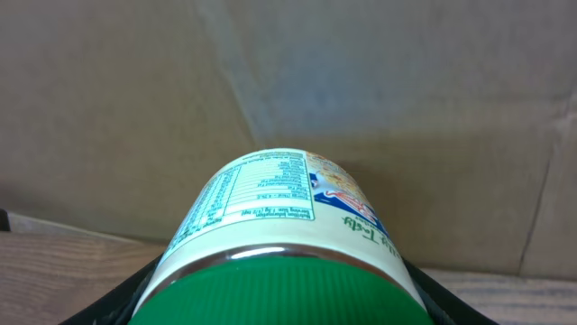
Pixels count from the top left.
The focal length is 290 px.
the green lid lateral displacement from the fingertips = Left by 0.003 m.
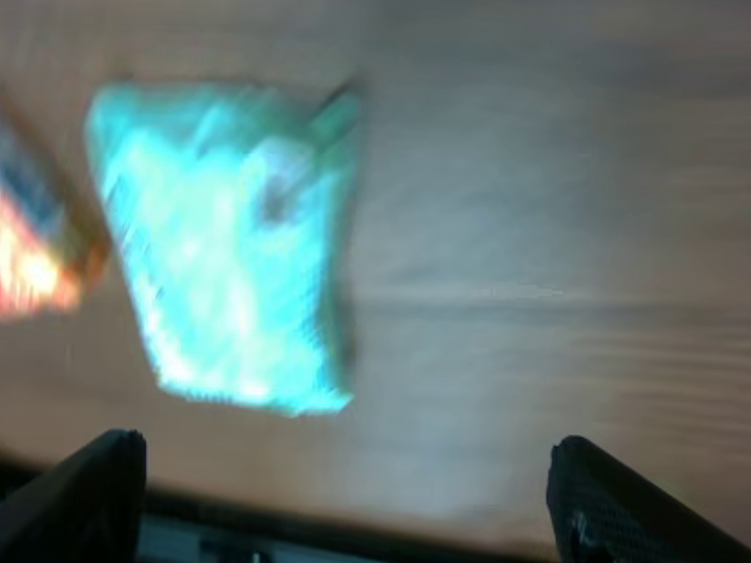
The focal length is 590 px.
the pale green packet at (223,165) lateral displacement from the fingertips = Left by 0.044 m.
